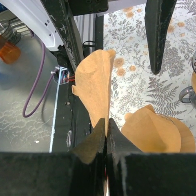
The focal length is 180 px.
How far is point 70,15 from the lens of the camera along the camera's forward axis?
0.501 ft

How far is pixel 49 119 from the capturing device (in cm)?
58.8

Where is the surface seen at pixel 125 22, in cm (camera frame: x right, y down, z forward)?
(10.6, -28.5, 66.0)

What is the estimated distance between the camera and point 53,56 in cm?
71.6

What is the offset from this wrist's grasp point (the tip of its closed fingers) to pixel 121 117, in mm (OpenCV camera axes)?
(59, 37, 355)

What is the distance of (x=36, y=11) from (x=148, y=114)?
0.35 m

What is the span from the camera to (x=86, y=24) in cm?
72.7

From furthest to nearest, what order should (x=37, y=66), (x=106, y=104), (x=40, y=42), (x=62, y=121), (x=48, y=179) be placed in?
(x=40, y=42) → (x=37, y=66) → (x=62, y=121) → (x=106, y=104) → (x=48, y=179)

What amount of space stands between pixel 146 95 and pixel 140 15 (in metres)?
0.33

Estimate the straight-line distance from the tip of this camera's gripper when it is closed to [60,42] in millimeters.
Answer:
385

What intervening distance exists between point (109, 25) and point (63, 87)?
29.8cm

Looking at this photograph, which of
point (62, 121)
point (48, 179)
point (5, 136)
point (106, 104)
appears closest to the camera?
point (48, 179)

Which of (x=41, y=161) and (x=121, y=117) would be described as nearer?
(x=41, y=161)

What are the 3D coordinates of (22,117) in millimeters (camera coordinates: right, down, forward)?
(-265, 67, 634)

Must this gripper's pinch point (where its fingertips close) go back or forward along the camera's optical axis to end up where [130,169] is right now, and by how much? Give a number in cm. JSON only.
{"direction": "back", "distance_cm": 11.7}

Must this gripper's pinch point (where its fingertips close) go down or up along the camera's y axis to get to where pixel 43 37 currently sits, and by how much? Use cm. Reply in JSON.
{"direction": "up", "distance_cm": 17.8}

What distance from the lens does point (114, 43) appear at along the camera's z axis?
24.91 inches

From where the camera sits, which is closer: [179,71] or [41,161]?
[41,161]

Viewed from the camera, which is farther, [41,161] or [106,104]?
[106,104]

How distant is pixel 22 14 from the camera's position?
42.2 cm

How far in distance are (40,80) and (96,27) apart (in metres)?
0.30

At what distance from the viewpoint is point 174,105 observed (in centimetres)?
46.5

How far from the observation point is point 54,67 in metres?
0.68

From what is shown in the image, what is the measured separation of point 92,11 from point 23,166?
186mm

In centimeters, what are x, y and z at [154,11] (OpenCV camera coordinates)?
(4.7, -7.2, 14.3)

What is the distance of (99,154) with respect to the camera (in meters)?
0.08

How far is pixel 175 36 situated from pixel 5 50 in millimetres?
660
